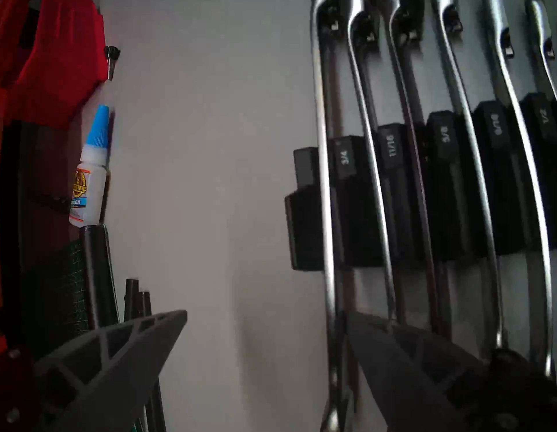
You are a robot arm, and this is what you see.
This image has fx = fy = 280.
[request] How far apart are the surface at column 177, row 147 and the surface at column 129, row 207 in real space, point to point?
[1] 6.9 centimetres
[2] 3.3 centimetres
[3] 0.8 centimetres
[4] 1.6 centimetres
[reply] 1
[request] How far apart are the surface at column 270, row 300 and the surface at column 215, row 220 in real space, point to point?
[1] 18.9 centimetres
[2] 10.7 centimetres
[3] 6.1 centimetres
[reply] 3
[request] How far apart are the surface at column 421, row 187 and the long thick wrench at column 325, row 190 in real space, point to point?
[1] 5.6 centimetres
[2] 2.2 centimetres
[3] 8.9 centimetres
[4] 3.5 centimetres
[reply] 4
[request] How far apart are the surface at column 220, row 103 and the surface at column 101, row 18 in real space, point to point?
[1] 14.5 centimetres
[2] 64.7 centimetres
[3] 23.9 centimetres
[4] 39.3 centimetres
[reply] 3
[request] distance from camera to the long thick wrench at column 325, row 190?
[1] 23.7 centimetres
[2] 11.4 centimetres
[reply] 2
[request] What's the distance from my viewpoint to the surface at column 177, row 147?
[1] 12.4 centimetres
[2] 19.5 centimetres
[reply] 2
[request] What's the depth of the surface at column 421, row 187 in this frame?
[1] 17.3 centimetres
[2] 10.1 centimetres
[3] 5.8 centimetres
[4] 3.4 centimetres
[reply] 2
